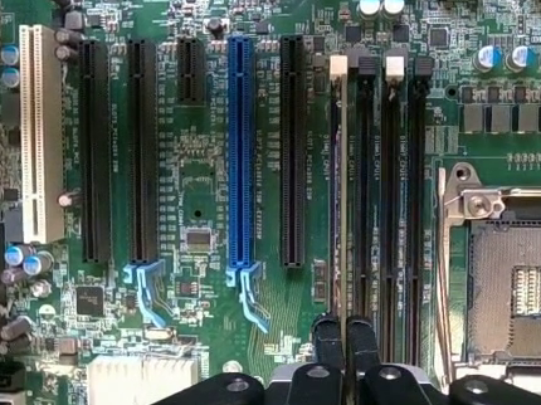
How far does the camera sit from the ram located at [339, 194]?
=> 0.194 metres from the camera.
Range to the processor socket located at [532, 282]?
=> Somewhere near 0.191 metres.
Range to point [50, 181]?
=> It's roughly 0.202 metres from the lens.
Report the depth value at point [206, 20].
=> Approximately 0.200 metres.
